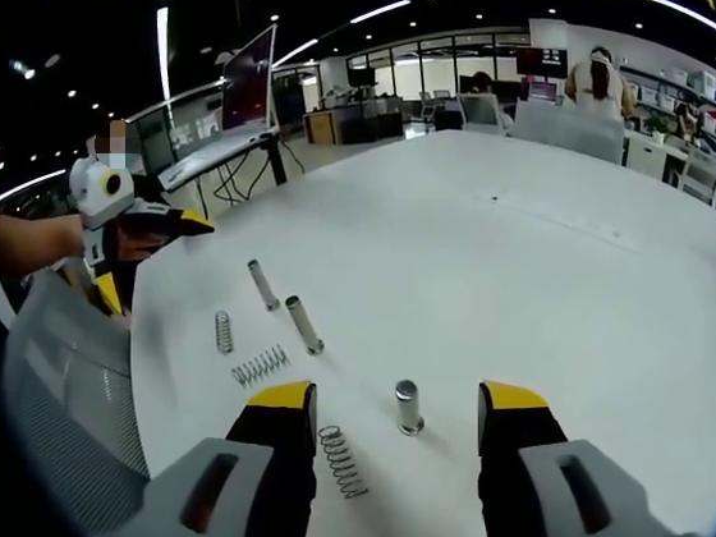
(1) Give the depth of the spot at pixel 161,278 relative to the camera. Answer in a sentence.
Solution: The spot at pixel 161,278 has a depth from the camera of 0.40 m.
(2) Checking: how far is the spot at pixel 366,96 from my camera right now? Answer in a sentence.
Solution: Looking through the camera, the spot at pixel 366,96 is about 4.64 m away.
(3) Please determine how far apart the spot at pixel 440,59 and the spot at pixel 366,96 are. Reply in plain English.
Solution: Straight-line distance, the spot at pixel 440,59 to the spot at pixel 366,96: 1.89 m.
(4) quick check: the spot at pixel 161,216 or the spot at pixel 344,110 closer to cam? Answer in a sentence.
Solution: Checking the spot at pixel 161,216 against the spot at pixel 344,110, the one with less depth is the spot at pixel 161,216.
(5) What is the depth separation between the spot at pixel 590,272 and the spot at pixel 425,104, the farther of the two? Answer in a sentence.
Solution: The camera's distance to the spot at pixel 425,104 is greater than its distance to the spot at pixel 590,272 by 4.58 m.
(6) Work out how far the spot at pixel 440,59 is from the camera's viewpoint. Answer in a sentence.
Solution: From the viewpoint of this photo, the spot at pixel 440,59 is 4.33 m away.
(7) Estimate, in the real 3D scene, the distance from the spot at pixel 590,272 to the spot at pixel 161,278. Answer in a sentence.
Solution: The spot at pixel 161,278 lies at a distance from the spot at pixel 590,272 of about 0.65 m.
